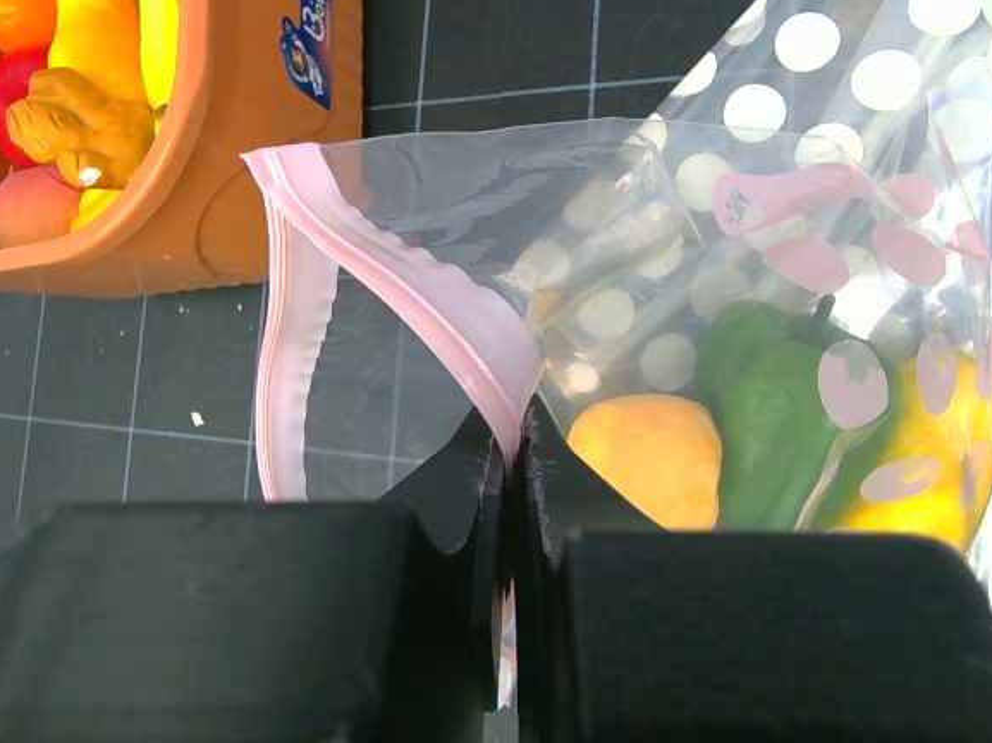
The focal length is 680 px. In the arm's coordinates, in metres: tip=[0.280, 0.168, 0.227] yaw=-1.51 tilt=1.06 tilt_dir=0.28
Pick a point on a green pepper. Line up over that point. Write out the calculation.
Green pepper: at (777, 399)
Going straight down, the gripper lands at: (624, 418)
Gap right in the image ≈ 0.055 m
Gap up in the image ≈ 0.007 m
Image right, in the arm's axes = (cos(yaw), sin(yaw)) = (cos(-1.51), sin(-1.51)) = (0.061, -0.998)
Image up, in the arm's axes = (-sin(yaw), cos(yaw)) = (0.998, 0.061)
Move = gap right · image right + gap up · image up = 0.055 · (0.061, -0.998) + 0.007 · (0.998, 0.061) = (0.010, -0.054) m
Target = tip + move = (0.280, 0.168) + (0.010, -0.054) = (0.290, 0.114) m
Length of the move = √(0.010² + (-0.054)²) = 0.055 m
Already lined up (within 0.02 m)? 0.055 ≥ 0.02, so no
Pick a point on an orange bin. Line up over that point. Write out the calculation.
Orange bin: at (184, 227)
Going straight down, the gripper lands at: (624, 418)
Gap right in the image ≈ -0.191 m
Gap up in the image ≈ 0.084 m
Image right, in the arm's axes = (cos(yaw), sin(yaw)) = (cos(-1.51), sin(-1.51)) = (0.061, -0.998)
Image up, in the arm's axes = (-sin(yaw), cos(yaw)) = (0.998, 0.061)
Move = gap right · image right + gap up · image up = -0.191 · (0.061, -0.998) + 0.084 · (0.998, 0.061) = (0.072, 0.196) m
Target = tip + move = (0.280, 0.168) + (0.072, 0.196) = (0.352, 0.364) m
Length of the move = √(0.072² + 0.196²) = 0.209 m
Already lined up (within 0.02 m)? 0.209 ≥ 0.02, so no
